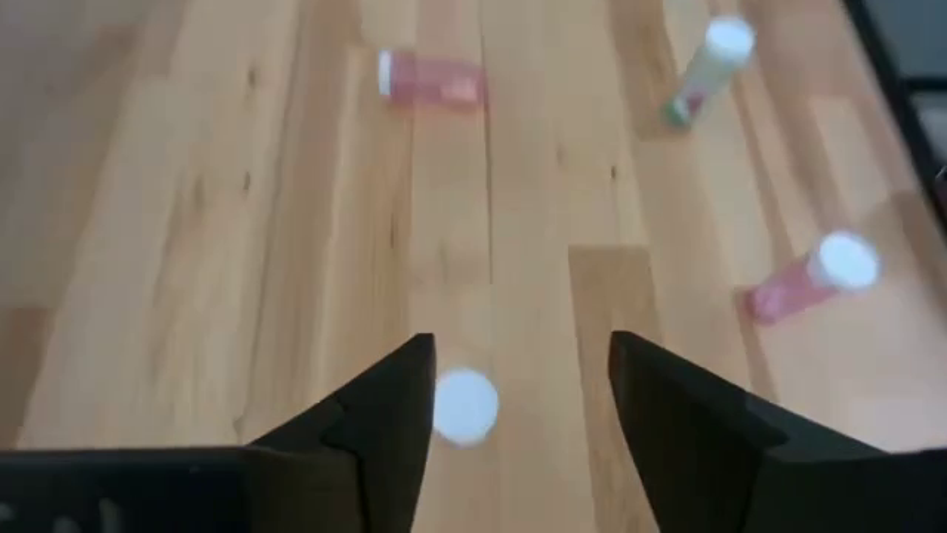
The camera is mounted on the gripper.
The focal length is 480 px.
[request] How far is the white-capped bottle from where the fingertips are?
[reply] Around 71 mm.
